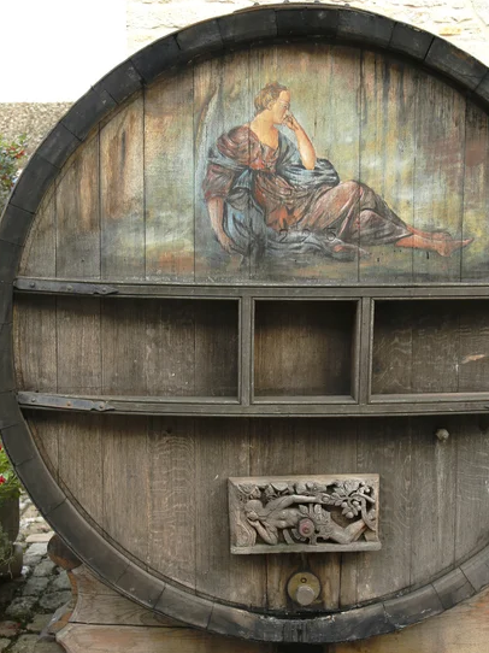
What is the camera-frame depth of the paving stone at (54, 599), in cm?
354.7
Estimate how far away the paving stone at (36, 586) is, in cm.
369.9
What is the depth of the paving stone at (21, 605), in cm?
347.3
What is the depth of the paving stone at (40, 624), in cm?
332.8
